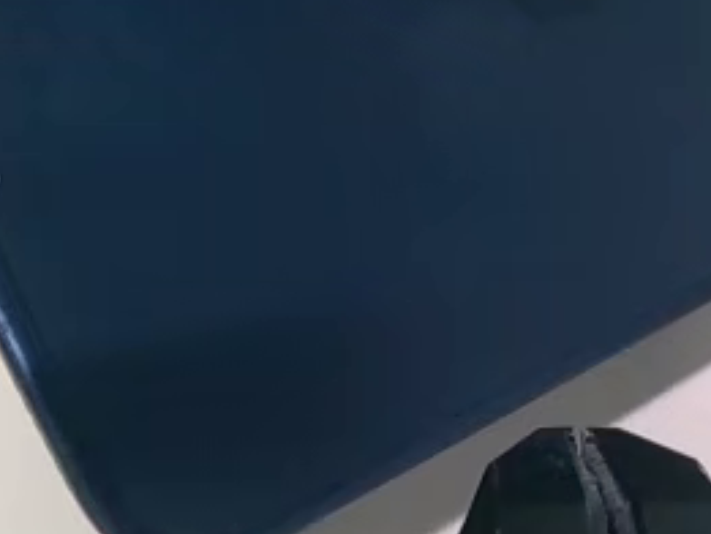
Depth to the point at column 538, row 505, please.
7.5 cm.
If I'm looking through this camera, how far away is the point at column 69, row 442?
10.3 cm.
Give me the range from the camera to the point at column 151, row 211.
10.6 cm.
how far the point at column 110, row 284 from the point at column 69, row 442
1.5 cm.
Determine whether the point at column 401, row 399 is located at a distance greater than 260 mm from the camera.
No.
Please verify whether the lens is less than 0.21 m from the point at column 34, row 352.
Yes.
